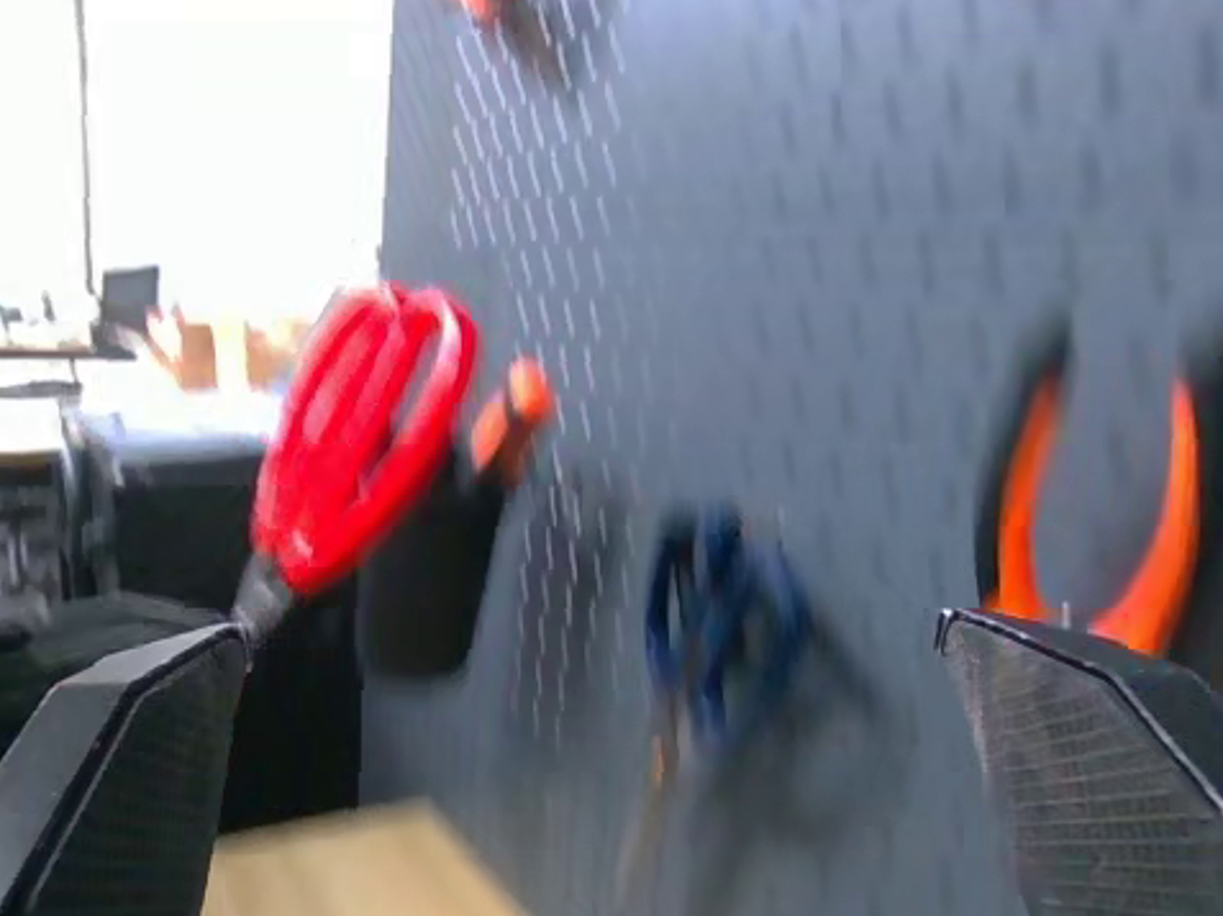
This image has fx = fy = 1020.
- If the scissors were pushed to the left in the image, would it end up nearer the photo's centre?
- No.
- Which side of the image centre has room free of the scissors, left or right?
- Right.
